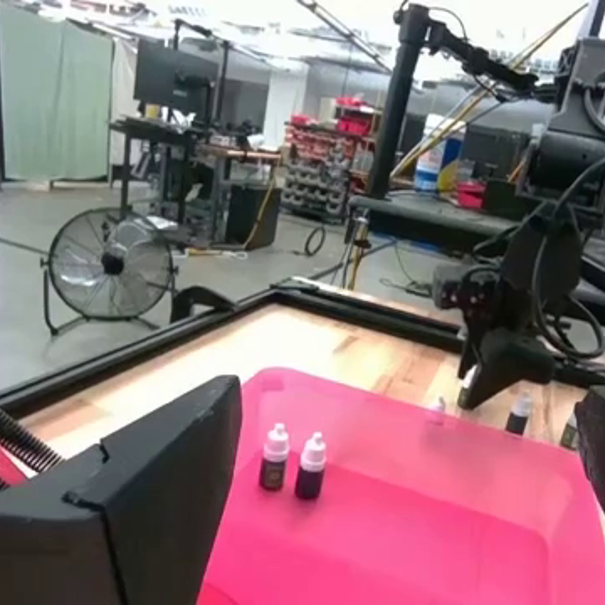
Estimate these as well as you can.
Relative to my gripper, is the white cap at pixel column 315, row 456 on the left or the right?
It's left for the white cap at pixel column 315, row 456.
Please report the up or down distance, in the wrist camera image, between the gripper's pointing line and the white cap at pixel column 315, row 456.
Should be 19.7 centimeters down.
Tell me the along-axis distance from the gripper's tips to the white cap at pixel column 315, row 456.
Around 26.1 centimeters forward.
